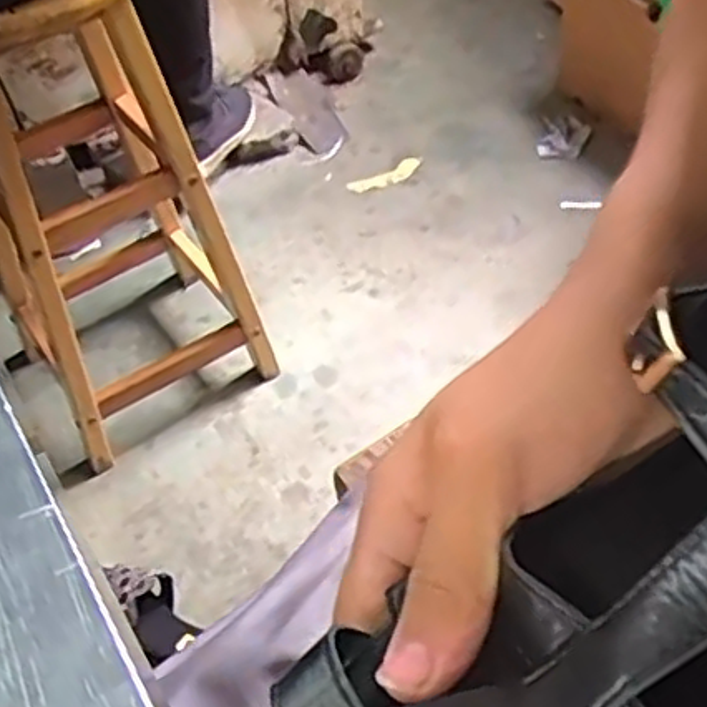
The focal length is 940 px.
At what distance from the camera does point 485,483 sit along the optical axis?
0.787ft

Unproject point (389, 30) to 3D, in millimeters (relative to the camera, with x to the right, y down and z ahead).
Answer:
(69, -631, 1884)

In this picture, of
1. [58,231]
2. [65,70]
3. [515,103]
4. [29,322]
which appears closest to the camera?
[58,231]

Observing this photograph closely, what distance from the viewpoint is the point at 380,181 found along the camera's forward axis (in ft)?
5.32

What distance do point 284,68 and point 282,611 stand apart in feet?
4.92

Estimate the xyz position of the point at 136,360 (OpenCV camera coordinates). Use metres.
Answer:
(-0.324, 0.011, 1.397)

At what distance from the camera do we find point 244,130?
166.6 centimetres

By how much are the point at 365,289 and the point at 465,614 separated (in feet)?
4.02

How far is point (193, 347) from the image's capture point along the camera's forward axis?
49.08 inches

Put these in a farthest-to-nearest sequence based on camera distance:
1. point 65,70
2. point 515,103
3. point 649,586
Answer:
point 515,103 → point 65,70 → point 649,586

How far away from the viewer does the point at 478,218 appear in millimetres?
1544

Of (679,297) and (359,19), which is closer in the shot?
(679,297)

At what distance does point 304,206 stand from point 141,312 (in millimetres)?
333

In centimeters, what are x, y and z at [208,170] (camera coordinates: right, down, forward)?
(-24.8, -31.2, 161.2)

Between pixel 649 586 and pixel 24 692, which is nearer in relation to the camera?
pixel 649 586

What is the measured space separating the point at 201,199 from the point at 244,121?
59.0cm

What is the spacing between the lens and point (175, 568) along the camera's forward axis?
114.0 centimetres

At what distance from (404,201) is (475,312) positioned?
26.1 cm

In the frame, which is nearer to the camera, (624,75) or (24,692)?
(24,692)

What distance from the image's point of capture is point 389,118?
68.87 inches

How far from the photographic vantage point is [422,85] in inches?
71.57

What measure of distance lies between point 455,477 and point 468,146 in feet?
4.95

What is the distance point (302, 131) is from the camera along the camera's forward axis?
1.71 metres
